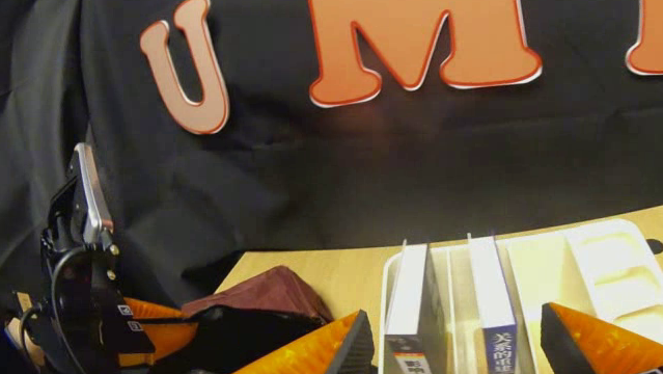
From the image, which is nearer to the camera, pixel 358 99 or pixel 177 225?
pixel 358 99

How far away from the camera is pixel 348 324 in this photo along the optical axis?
14.4cm

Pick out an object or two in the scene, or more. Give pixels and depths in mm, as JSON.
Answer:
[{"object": "bookshelf", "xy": [616, 274], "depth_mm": 273}, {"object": "bag", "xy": [273, 293], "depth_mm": 576}]

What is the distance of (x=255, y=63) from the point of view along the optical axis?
1.764 ft

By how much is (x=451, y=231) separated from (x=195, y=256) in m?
0.666

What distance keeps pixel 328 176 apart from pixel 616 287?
53.2 cm

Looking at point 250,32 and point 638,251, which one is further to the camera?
point 250,32

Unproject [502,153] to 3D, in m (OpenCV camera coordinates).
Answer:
(0.290, -0.065, 0.511)

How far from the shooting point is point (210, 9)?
0.499 metres

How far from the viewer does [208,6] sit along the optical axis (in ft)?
1.628

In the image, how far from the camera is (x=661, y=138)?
37.9 centimetres

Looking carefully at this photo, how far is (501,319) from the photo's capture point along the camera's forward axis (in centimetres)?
24.2

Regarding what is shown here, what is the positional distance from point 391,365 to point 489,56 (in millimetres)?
497

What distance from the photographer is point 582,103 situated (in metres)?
0.402

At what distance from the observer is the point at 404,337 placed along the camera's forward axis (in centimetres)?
26.5

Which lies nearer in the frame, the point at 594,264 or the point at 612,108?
the point at 594,264

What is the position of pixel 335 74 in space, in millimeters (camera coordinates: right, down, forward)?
(-2, -201, 506)

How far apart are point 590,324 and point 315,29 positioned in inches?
20.67
